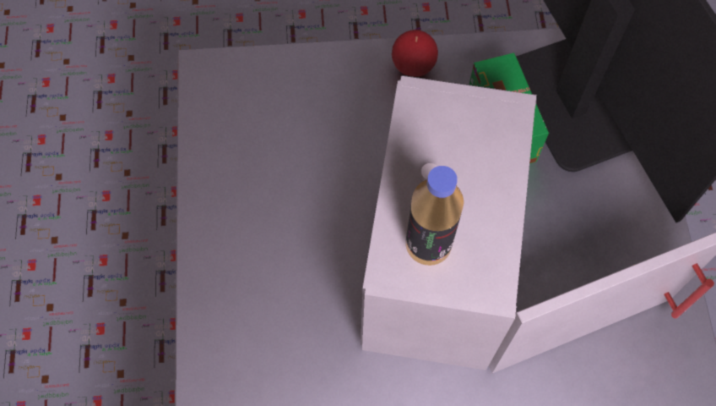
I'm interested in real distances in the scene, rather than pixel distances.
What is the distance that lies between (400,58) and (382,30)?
1002mm

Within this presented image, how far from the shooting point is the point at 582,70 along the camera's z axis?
1.33 m

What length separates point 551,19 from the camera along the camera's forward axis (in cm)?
241.2

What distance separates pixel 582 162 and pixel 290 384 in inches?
21.78

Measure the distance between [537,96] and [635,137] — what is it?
19.1 cm

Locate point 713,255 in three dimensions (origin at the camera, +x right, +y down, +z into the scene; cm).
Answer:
(44.7, 6.5, 114.0)

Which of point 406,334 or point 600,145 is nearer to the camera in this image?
point 406,334

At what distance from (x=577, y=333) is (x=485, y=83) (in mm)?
387

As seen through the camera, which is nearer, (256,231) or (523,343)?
(523,343)

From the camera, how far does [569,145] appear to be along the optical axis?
1.41 metres

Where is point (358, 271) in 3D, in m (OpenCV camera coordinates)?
(0.001, 0.101, 1.327)

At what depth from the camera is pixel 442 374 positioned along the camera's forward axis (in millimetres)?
1266

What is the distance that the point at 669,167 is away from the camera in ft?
4.08

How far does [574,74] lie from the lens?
1.36m

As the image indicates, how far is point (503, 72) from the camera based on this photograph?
1358 millimetres

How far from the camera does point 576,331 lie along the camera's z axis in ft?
4.06

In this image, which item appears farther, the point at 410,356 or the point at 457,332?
the point at 410,356
